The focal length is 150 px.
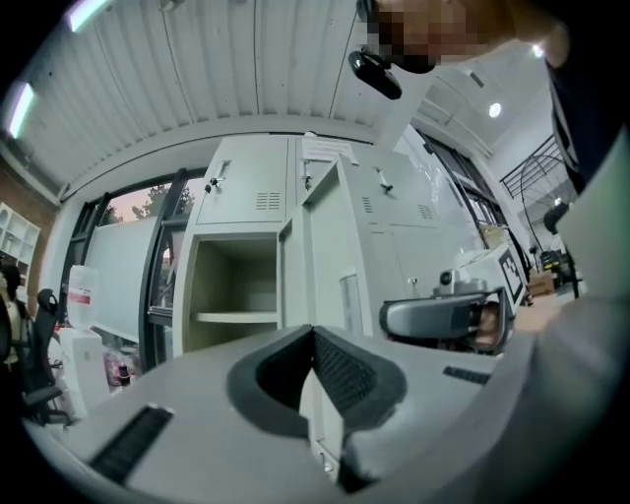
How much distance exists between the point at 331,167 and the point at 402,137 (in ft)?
7.675

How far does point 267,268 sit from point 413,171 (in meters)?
0.862

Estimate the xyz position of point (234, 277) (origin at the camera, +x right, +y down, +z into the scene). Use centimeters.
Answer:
(-39.6, 12.0, 68.6)

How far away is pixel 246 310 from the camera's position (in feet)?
2.152

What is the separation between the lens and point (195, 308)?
12.78 inches

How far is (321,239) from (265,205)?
26.3 cm

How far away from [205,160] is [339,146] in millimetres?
1503

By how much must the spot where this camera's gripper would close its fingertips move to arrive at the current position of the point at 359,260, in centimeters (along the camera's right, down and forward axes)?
(3.2, -4.7, 1.9)

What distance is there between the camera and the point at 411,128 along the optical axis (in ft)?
5.890

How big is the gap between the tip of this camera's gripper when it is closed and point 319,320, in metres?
0.095

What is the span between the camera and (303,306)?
0.208 meters

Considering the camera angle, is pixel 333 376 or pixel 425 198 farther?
pixel 425 198

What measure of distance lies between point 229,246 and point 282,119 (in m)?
1.435

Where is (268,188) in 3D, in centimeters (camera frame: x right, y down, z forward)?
(-14.0, -19.7, 42.1)

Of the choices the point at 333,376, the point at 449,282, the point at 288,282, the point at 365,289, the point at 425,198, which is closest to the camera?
the point at 333,376

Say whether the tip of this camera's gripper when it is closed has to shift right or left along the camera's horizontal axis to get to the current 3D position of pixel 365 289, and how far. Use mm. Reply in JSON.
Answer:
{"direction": "right", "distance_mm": 35}

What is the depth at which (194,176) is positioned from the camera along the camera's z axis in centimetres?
128.3

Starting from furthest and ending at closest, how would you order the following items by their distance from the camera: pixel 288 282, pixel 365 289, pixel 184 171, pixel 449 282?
pixel 184 171
pixel 288 282
pixel 449 282
pixel 365 289

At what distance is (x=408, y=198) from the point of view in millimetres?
498

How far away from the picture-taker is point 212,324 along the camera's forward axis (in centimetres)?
40.7

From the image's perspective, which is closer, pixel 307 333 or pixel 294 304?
pixel 307 333

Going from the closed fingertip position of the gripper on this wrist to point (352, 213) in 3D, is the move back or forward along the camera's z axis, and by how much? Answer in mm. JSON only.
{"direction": "forward", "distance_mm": 33}

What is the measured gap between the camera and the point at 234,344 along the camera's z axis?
70 mm

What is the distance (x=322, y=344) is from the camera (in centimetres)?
9.0

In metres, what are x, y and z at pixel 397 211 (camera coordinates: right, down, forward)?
(0.285, -0.145, 0.464)

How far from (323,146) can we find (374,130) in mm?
1294

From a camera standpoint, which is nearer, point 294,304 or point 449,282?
point 449,282
